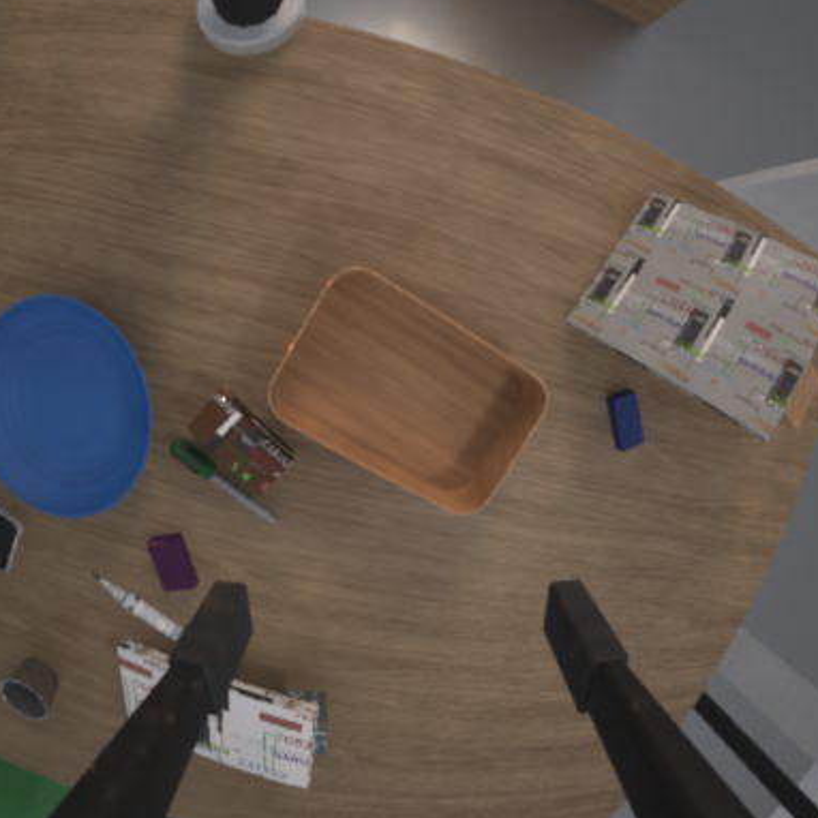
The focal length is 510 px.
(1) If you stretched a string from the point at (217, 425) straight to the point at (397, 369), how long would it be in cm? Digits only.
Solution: 14.5
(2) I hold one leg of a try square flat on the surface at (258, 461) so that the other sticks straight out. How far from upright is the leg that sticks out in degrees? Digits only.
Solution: 0
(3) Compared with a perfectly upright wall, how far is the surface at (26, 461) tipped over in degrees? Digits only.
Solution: 54
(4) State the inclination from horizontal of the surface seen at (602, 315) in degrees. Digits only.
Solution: 52
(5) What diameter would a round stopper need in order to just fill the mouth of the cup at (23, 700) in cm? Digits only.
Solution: 5.4
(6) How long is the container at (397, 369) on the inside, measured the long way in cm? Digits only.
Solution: 18.2
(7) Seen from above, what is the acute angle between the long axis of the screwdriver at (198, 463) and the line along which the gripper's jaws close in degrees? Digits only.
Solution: 40
